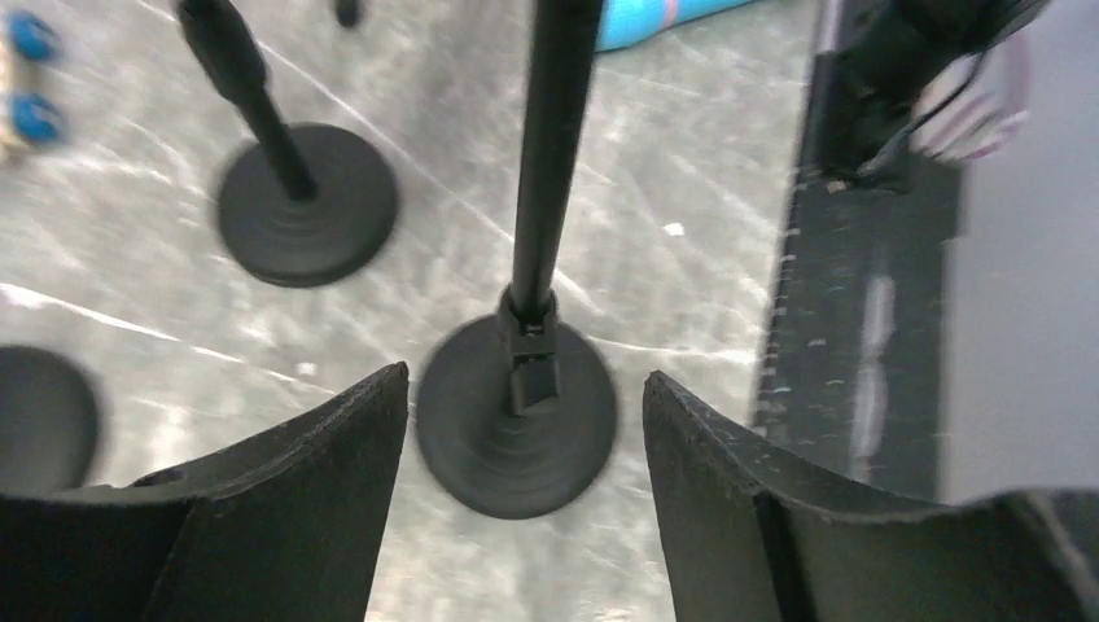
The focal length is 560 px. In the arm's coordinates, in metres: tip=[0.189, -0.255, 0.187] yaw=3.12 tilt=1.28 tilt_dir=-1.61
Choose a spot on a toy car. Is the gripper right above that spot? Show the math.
Toy car: pixel (29, 38)
Spot straight below the gripper: (522, 405)
Gap right in the picture ≈ -0.315 m
Gap up in the picture ≈ 0.249 m
Picture right, in the arm's axes = (cos(yaw), sin(yaw)) = (cos(3.12), sin(3.12)) = (-1.000, 0.022)
Picture up, in the arm's axes = (-sin(yaw), cos(yaw)) = (-0.022, -1.000)
Move = gap right × picture right + gap up × picture up = -0.315 × (-1.000, 0.022) + 0.249 × (-0.022, -1.000) = (0.310, -0.256) m
Goal = tip + move = (0.189, -0.255) + (0.310, -0.256) = (0.499, -0.511) m
Length of the move = √(0.310² + (-0.256)²) = 0.402 m
Lined up (within 0.02 m)? 0.402 ≥ 0.02, so no
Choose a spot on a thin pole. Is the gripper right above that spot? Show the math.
Thin pole: pixel (559, 148)
Spot straight below the gripper: (522, 405)
Gap right in the picture ≈ 0.004 m
Gap up in the picture ≈ 0.030 m
Picture right, in the arm's axes = (cos(yaw), sin(yaw)) = (cos(3.12), sin(3.12)) = (-1.000, 0.022)
Picture up, in the arm's axes = (-sin(yaw), cos(yaw)) = (-0.022, -1.000)
Move = gap right × picture right + gap up × picture up = 0.004 × (-1.000, 0.022) + 0.030 × (-0.022, -1.000) = (-0.005, -0.030) m
Goal = tip + move = (0.189, -0.255) + (-0.005, -0.030) = (0.184, -0.285) m
Length of the move = √((-0.005)² + (-0.030)²) = 0.030 m
Lined up (within 0.02 m)? 0.030 ≥ 0.02, so no
